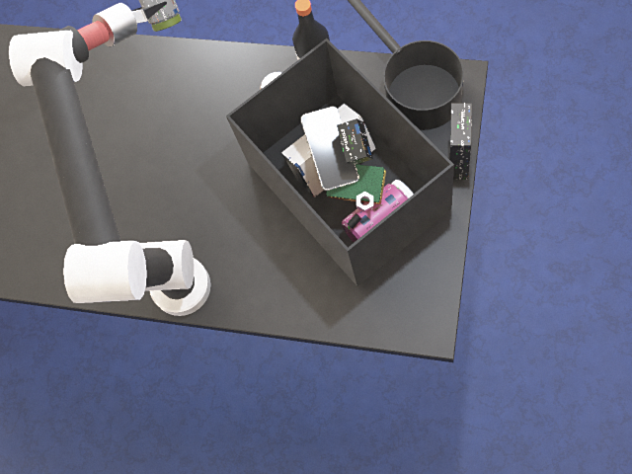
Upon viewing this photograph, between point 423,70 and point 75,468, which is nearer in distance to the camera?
point 423,70

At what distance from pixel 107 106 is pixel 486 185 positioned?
1.326 meters

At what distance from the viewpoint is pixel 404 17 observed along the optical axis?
3.093 meters

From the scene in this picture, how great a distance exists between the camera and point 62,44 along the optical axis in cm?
158.6

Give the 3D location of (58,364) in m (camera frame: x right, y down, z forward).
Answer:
(-0.831, 0.413, 2.803)

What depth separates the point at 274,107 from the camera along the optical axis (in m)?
1.809

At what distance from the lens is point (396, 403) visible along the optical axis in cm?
262.3

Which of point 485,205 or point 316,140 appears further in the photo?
point 485,205

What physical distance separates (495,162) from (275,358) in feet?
3.162

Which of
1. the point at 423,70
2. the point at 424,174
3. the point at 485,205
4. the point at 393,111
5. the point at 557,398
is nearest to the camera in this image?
the point at 393,111

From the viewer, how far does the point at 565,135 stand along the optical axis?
2856 millimetres

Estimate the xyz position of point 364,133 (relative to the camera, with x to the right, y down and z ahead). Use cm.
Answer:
(9.6, -20.3, 170.5)

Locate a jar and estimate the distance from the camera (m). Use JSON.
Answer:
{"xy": [163, 14], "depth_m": 1.762}

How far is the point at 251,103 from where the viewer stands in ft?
5.705

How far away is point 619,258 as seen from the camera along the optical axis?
269.1cm

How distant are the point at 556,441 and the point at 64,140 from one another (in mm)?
1714

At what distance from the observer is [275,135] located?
190.4 centimetres

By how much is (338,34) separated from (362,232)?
1538 millimetres

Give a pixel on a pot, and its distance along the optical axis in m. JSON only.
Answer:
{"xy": [419, 76], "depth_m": 1.942}
